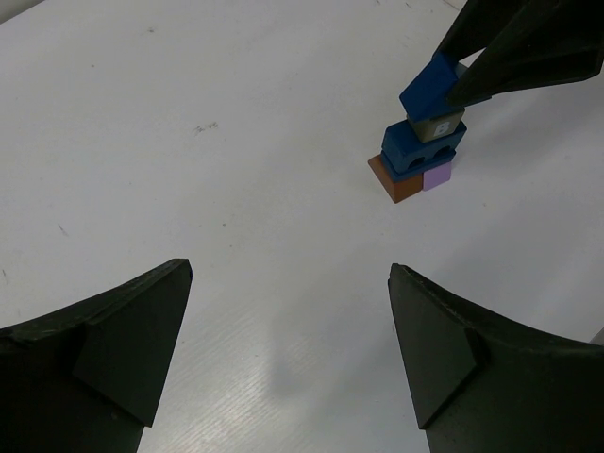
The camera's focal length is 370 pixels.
The fingertips lie closer to one of the lavender block at 436,176 and the grey block at 436,124: the grey block.
The z-distance from the camera to the brown-orange block at 407,189 is 34.2cm.
The approach depth from the fingertips to the wood block tower at 420,156 is about 15.8cm.
Relative to my fingers, the brown-orange block at 407,189 is on my right.
Measured sideways from the fingers, the position of the wood block tower at 420,156 is 10.2cm right.
